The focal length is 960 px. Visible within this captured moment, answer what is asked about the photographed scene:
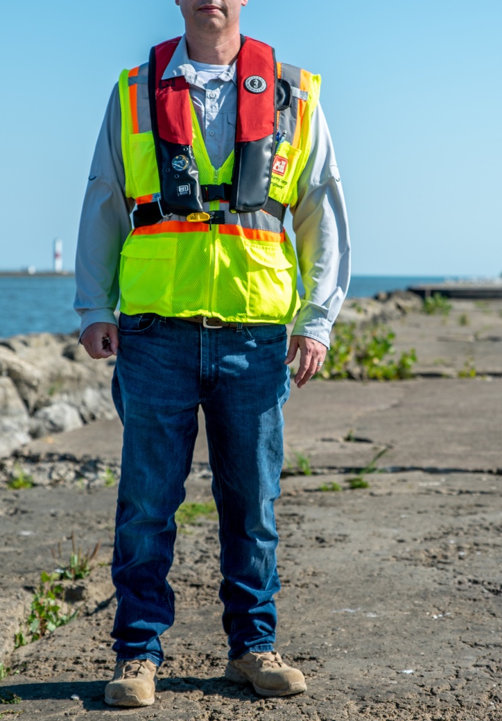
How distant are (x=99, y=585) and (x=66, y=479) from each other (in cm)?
207

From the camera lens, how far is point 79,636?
317 centimetres

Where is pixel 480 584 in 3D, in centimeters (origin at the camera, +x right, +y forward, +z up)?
(85, 353, -83)

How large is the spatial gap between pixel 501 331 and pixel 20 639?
47.8 feet

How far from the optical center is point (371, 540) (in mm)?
4142

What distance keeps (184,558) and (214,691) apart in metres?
1.22

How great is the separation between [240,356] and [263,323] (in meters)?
0.12

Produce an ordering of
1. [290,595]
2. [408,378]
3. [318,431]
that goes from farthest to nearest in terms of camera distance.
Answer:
[408,378]
[318,431]
[290,595]

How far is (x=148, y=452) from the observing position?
108 inches

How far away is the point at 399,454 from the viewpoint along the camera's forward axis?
591cm

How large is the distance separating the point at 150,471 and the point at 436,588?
1.32m

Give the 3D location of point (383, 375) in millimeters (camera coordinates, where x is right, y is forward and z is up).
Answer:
(1350, 9792, -149)

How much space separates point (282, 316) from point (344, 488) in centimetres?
254

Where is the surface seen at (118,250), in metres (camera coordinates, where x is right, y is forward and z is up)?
(-0.40, 2.95, 0.33)

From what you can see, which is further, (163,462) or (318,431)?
(318,431)

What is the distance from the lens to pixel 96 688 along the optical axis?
2754 mm

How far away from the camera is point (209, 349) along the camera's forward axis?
270 cm

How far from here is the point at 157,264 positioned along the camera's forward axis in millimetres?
2679

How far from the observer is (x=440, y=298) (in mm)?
25566

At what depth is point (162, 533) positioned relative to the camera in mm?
2801

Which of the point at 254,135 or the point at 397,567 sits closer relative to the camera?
the point at 254,135

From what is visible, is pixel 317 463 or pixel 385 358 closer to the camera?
pixel 317 463

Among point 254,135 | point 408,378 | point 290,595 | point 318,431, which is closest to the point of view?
point 254,135
